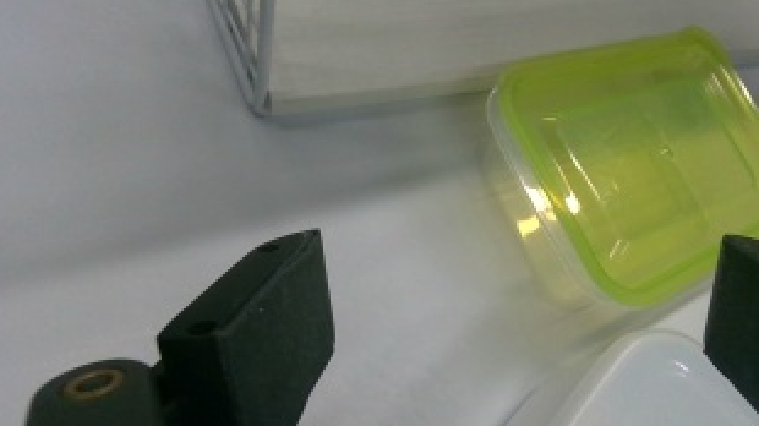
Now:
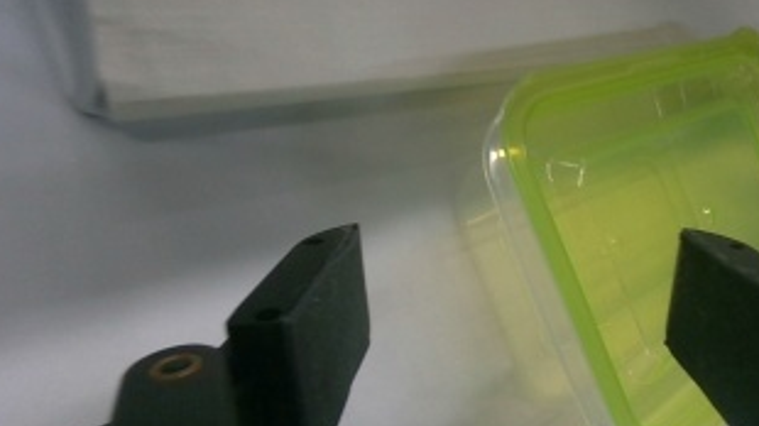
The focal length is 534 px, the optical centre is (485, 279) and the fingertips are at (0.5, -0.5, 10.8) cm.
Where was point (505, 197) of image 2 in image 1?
[512, 155]
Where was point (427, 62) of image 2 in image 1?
[454, 71]
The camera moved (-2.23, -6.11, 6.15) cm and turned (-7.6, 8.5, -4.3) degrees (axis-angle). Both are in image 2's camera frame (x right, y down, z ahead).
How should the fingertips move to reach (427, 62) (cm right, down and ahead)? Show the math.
In image 1: (454, 71)
Lens distortion: small
With the camera's turn undone = (454, 71) rotated by (7.6, -8.5, 4.3) degrees = (388, -26)
Shift in y = -26 - 62 = -88 px
Pixels from centre = -26 - 279 = -305 px
Depth = (focal length * move down - pixels from centre * move ahead) / shift = (534 * (-6.11) - (-305) * 6.15) / (-88) = (-3262.74 - (-1875.75)) / (-88) = -1386.99 / (-88) = 15.8 cm
Right of the camera = (x - centre x) * depth / focal length = (427 - 485) * 15.8 / 534 = -1.7 cm
Down from the camera = (y - centre y) * depth / focal length = (62 - 279) * 15.8 / 534 = -6.4 cm
From the fingertips = (right, down, depth) - fingertips = (-1.7, -6.4, 15.8) - (0.5, -0.5, 10.8) = (-2.2, -5.9, 5.0) cm
Would closing now pinch that exact spot? no
